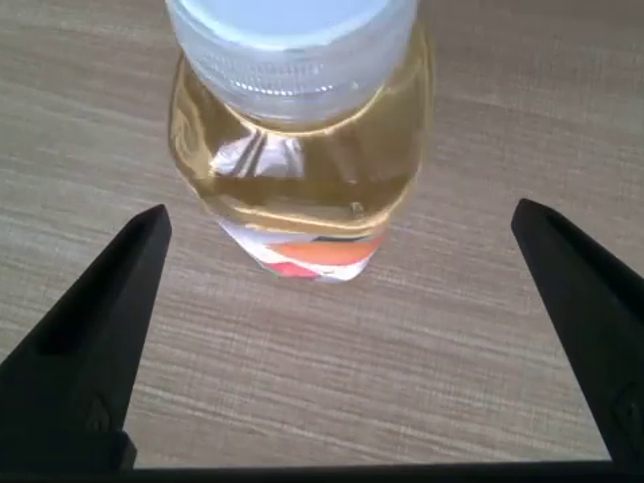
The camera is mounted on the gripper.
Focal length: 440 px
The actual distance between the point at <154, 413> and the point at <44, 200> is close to 13.7 centimetres.
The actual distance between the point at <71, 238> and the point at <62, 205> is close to 2.1 centimetres.
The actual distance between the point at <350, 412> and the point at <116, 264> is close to 16.8 centimetres.
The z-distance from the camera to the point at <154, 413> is 22.4 centimetres.
